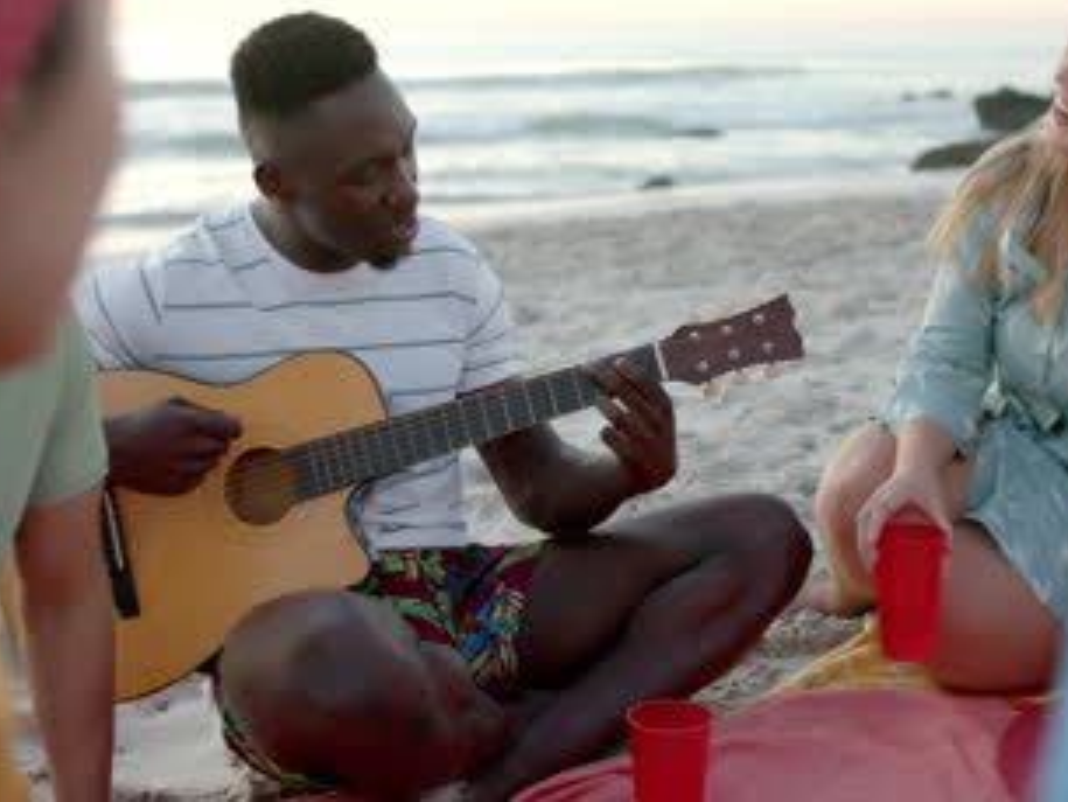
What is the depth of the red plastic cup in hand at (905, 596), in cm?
263.0
